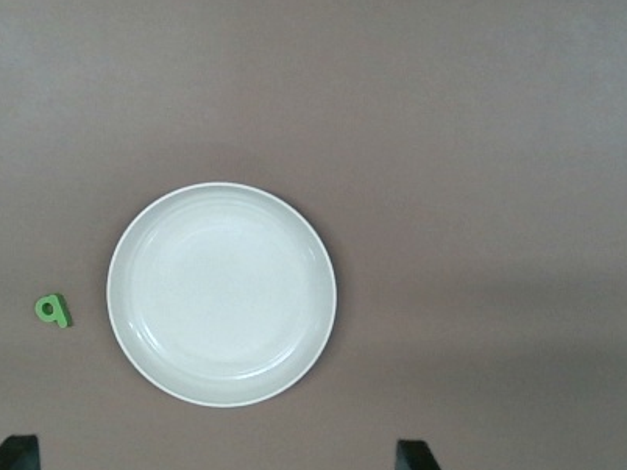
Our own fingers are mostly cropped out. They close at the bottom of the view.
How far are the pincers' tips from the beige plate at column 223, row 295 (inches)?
14.9 inches

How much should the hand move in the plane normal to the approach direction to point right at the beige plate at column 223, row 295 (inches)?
0.8 inches to the left, 1.6 inches down

